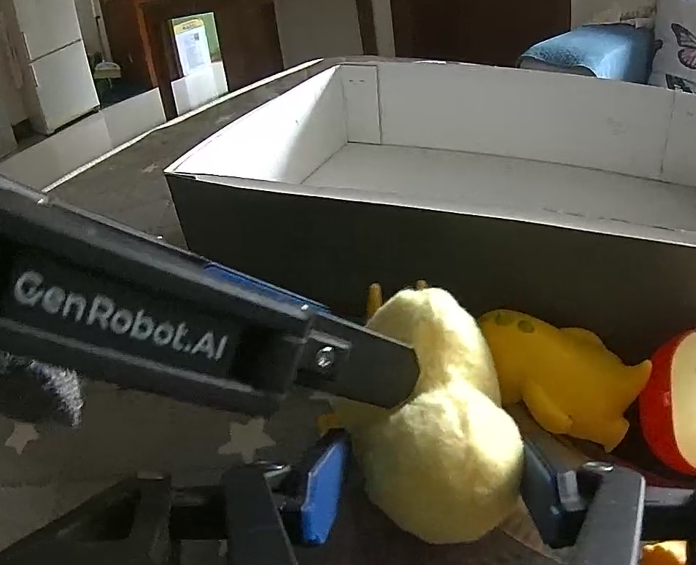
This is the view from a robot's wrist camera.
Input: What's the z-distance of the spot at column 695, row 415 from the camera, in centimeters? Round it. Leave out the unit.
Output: 15
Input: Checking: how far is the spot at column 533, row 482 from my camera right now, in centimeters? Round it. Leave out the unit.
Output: 10
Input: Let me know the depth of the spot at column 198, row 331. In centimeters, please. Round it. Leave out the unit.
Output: 8
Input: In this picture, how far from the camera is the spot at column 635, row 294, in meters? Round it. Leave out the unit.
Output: 0.18
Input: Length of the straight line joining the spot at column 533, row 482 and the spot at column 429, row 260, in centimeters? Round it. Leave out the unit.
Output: 12
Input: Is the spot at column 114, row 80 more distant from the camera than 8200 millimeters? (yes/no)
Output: No
